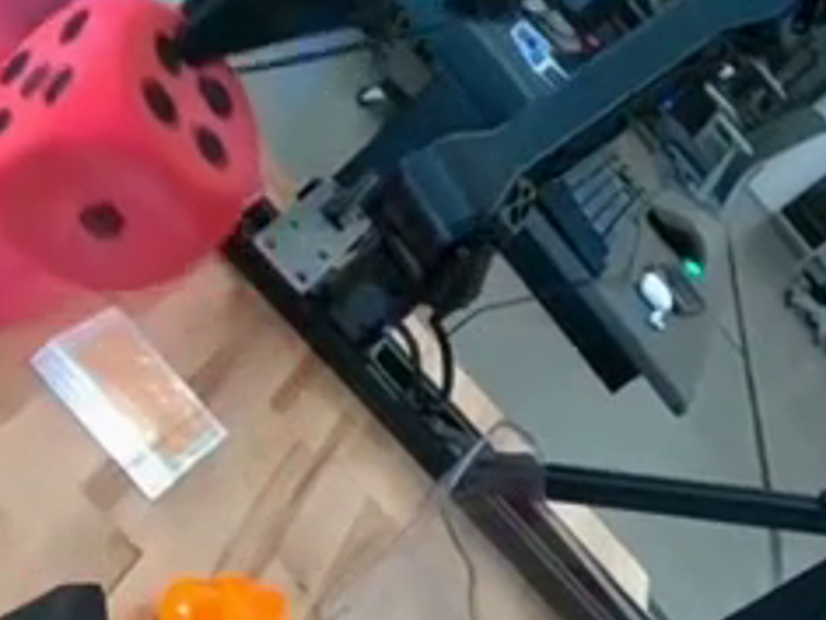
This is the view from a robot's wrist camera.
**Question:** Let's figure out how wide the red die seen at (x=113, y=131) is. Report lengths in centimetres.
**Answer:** 10.6 centimetres

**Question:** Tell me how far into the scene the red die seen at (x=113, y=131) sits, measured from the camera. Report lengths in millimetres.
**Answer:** 381 millimetres

